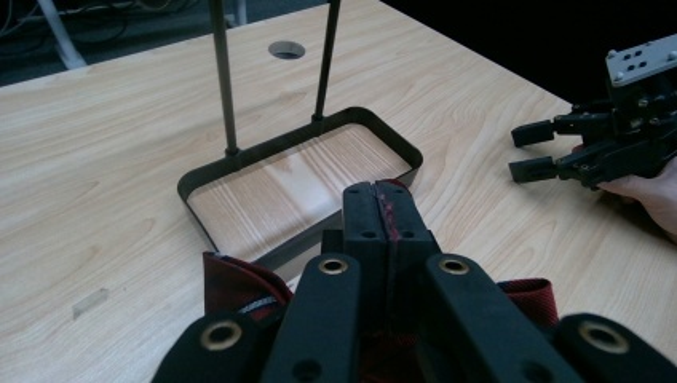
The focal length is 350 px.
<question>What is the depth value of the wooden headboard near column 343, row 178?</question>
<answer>Not found.</answer>
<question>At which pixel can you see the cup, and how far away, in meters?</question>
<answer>Not in this picture.</answer>
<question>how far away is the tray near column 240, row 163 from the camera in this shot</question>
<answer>0.300 m.</answer>
